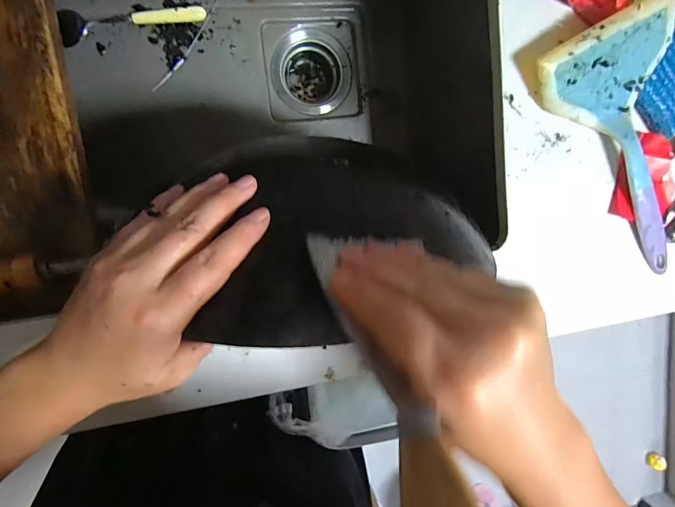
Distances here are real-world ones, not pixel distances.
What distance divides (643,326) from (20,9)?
6.611 feet

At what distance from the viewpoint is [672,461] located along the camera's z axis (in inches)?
64.32

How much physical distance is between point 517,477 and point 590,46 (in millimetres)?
328

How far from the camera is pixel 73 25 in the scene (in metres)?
0.432

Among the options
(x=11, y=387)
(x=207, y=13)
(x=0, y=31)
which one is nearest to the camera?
(x=11, y=387)

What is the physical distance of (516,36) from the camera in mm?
321

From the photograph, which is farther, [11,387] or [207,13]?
[207,13]

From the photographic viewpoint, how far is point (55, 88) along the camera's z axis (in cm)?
31.0

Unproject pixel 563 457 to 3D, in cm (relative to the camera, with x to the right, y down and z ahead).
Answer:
(10.6, 9.6, 17.7)

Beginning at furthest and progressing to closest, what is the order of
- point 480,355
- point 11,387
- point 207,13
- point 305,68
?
point 305,68 → point 207,13 → point 11,387 → point 480,355

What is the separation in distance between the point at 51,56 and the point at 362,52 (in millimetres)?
358

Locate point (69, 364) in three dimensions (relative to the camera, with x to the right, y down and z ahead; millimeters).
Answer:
(-143, 59, 201)

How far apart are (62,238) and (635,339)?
1967 millimetres

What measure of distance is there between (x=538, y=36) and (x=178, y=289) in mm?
353

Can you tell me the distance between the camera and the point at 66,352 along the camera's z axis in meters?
0.202

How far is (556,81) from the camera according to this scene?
1.044 feet

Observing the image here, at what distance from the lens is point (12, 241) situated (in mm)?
315

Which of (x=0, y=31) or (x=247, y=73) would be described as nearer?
(x=0, y=31)

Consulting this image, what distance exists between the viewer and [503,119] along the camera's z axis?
1.092ft

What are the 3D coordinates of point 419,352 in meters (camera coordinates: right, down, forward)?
(0.031, 0.038, 0.145)

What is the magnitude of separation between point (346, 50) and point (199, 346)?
1.502ft

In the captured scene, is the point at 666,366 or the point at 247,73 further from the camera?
the point at 666,366

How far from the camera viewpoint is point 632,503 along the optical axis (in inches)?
67.89
